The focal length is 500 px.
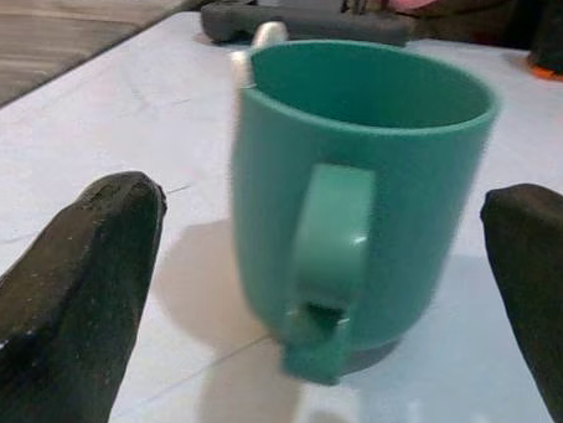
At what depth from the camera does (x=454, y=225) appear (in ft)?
0.512

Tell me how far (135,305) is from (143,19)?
51.5cm

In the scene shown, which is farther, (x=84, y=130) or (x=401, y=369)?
(x=84, y=130)

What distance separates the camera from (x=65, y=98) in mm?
354

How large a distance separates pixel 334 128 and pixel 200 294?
10.7 cm

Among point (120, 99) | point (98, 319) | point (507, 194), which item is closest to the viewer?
point (98, 319)

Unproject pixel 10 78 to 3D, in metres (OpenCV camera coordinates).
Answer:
(-0.208, -0.102, 0.371)

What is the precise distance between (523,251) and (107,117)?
11.85 inches

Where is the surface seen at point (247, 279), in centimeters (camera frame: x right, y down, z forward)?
(-1.2, 2.2, 16.9)

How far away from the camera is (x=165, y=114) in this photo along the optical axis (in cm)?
34.4

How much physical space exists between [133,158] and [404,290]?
19.1 centimetres

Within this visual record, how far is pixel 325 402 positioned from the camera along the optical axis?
169 millimetres

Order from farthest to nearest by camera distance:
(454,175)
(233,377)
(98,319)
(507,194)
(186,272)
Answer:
(186,272) > (233,377) > (454,175) > (507,194) > (98,319)

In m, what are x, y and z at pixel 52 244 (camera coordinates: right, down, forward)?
(-0.032, 0.005, 0.069)

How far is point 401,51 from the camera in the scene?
0.188m

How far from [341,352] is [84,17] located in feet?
1.706

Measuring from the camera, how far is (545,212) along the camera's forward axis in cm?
8.5

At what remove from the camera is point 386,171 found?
0.128 metres

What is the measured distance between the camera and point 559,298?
0.259ft

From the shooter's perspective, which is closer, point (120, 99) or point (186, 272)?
point (186, 272)

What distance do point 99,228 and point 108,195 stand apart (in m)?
0.012

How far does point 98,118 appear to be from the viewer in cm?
33.1
